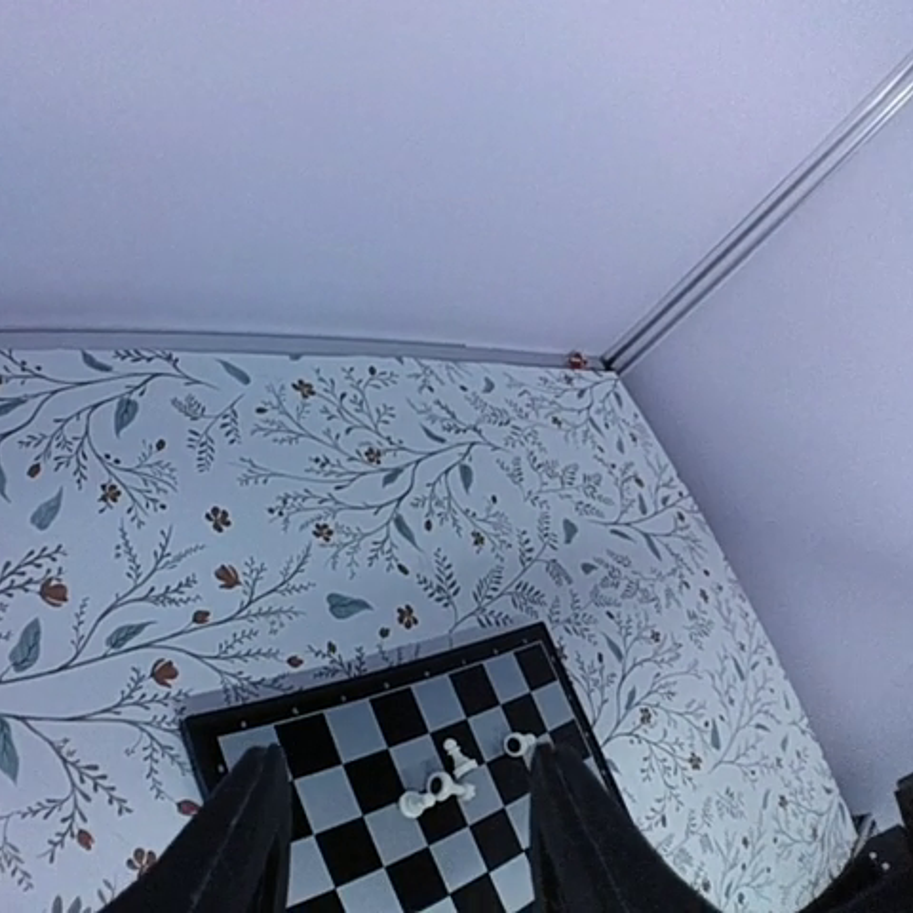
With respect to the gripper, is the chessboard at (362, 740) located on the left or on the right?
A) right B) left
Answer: B) left
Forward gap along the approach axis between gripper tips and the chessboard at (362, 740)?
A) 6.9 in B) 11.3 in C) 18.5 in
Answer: A) 6.9 in
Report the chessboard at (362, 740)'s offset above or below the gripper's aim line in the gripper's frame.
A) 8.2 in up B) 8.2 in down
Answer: B) 8.2 in down
